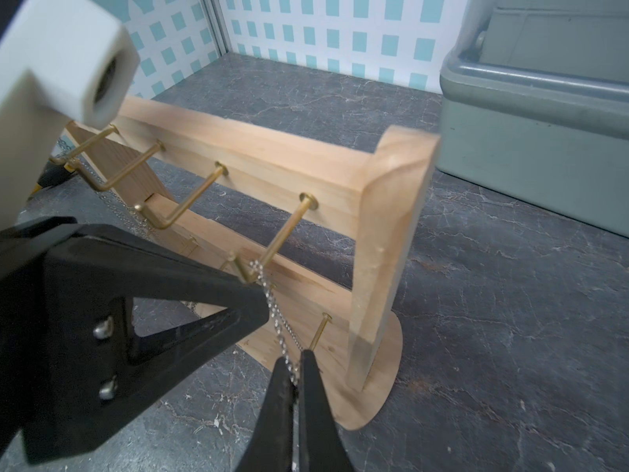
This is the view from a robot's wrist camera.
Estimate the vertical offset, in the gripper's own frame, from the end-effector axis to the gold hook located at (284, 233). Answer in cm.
up: 5.2 cm
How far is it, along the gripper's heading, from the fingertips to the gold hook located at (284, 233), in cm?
0.7 cm
